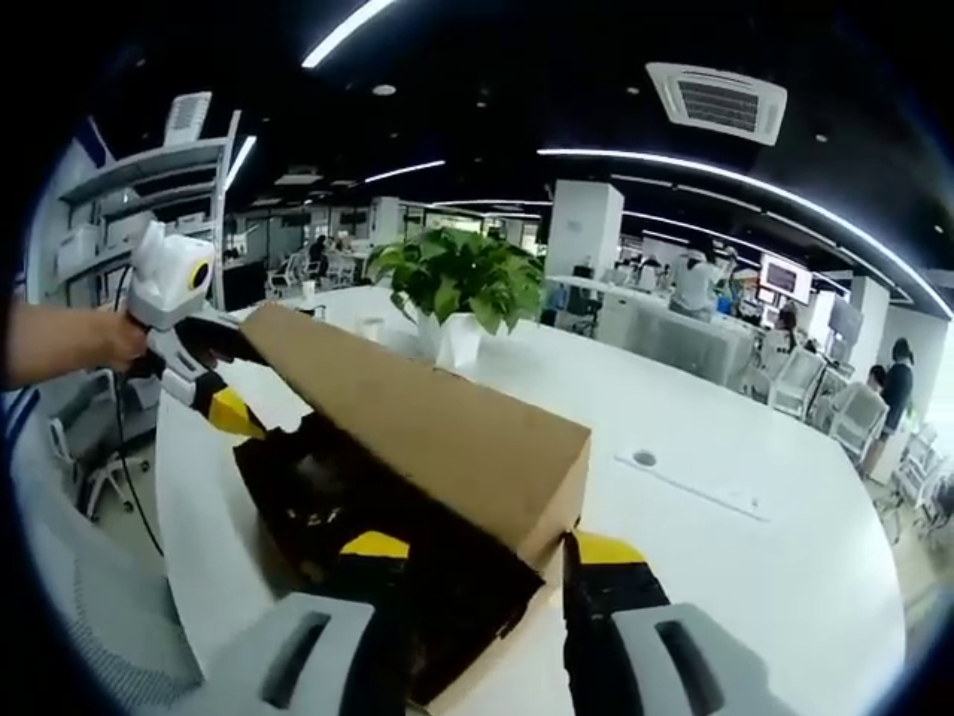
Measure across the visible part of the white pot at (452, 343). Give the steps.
Physical size ≈ 13.1 cm
Edges: (421, 340), (479, 340)
Size in the image = 479 - 421 = 58 px
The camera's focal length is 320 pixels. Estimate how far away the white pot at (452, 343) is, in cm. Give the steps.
Depth = focal length × physical size / size in the image = 320 × 13.1 / 58 = 72.3 cm
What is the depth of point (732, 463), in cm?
44.0
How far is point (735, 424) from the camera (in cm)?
58.0
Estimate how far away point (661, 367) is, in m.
0.877
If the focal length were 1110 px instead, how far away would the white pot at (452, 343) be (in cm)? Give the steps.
Depth = focal length × physical size / size in the image = 1110 × 13.1 / 58 = 250.7 cm
